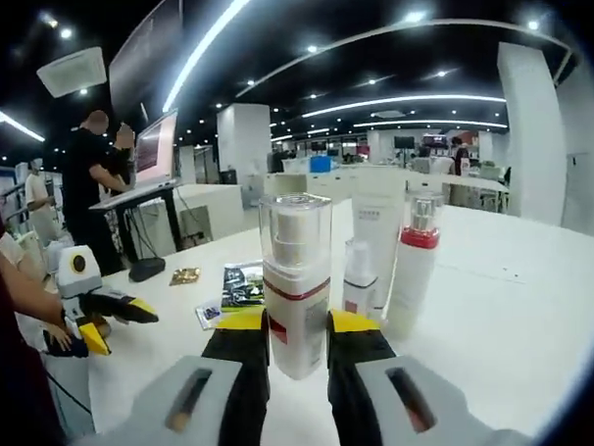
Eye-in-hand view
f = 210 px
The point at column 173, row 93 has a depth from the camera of 2.81 m.
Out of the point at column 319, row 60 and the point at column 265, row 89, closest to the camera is the point at column 319, row 60.
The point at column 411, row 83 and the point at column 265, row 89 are 3.17 m apart.
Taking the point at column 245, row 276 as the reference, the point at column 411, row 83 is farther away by 2.72 m.
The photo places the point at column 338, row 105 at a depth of 4.56 m.
